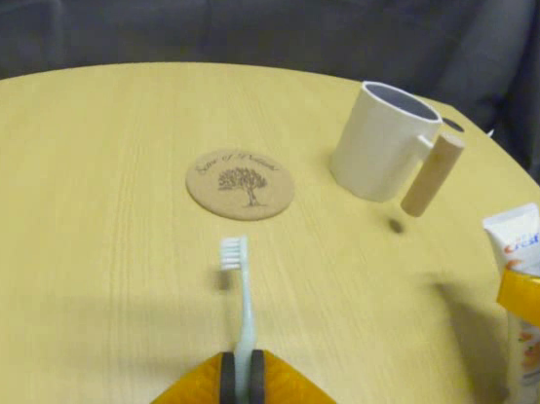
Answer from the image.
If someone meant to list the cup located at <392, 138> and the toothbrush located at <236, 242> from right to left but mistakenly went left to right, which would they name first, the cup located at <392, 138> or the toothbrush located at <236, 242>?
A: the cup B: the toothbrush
B
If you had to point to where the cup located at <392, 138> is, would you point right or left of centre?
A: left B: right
B
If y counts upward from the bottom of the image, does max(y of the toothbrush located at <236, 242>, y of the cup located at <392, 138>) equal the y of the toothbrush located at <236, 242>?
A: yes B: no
B
